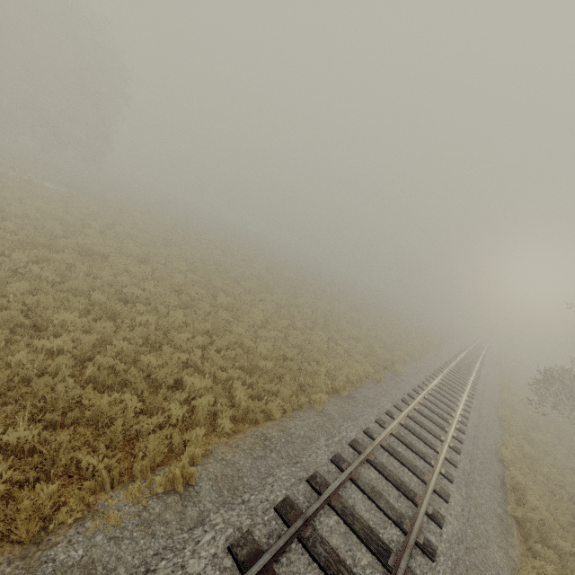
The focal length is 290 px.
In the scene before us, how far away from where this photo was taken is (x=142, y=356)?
7.58 m

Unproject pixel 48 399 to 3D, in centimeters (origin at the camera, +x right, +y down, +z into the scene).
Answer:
(-450, 211, 542)

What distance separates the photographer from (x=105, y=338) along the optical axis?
320 inches

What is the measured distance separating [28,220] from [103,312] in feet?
27.3

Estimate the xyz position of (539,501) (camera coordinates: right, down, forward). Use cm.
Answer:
(841, 715, 959)

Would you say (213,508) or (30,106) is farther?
(30,106)

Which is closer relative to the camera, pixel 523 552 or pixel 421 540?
pixel 421 540

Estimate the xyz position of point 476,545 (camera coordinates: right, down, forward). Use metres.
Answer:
(4.28, 5.84, 6.50)

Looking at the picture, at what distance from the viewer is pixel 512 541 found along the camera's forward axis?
745 cm

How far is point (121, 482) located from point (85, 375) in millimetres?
2752

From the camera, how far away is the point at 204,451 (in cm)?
577

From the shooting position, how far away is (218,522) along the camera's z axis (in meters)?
4.49

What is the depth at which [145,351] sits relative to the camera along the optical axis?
8.53 meters

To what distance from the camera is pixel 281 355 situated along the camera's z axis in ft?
40.3

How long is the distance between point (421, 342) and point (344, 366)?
1908 centimetres

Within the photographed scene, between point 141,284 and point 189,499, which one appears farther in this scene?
point 141,284

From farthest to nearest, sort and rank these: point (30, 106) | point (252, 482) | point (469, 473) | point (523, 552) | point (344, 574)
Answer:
point (30, 106), point (469, 473), point (523, 552), point (252, 482), point (344, 574)

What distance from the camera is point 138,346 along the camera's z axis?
28.2 feet

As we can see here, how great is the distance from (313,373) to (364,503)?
216 inches

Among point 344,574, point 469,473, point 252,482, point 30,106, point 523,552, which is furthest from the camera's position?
point 30,106
